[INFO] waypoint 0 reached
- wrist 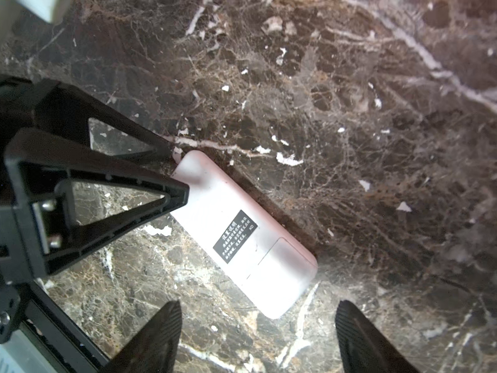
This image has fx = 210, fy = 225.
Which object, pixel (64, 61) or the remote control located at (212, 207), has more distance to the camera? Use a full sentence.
Comparing the remote control located at (212, 207) and pixel (64, 61), the more distant object is pixel (64, 61).
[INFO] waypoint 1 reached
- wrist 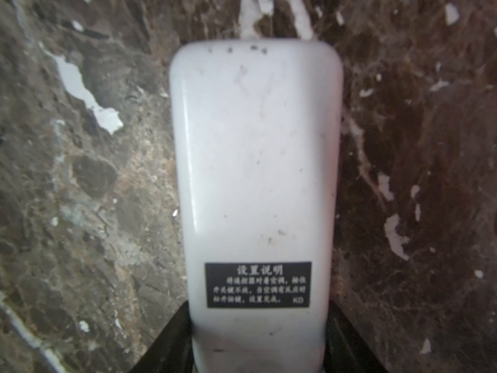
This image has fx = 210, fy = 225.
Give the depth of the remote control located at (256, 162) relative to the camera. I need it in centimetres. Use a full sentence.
The remote control located at (256, 162) has a depth from the camera of 6.4 centimeters.
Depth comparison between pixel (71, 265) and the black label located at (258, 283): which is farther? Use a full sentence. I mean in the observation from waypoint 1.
Checking pixel (71, 265) against the black label located at (258, 283), the farther from the camera turns out to be pixel (71, 265).
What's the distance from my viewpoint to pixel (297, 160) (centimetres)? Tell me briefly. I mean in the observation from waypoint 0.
Pixel (297, 160) sits 16.2 centimeters from the camera.
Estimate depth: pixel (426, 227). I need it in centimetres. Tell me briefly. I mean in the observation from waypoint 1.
Looking through the camera, pixel (426, 227) is about 8.6 centimeters away.
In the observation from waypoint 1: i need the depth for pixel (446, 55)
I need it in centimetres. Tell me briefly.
Pixel (446, 55) lies at roughly 7.5 centimeters from the camera.
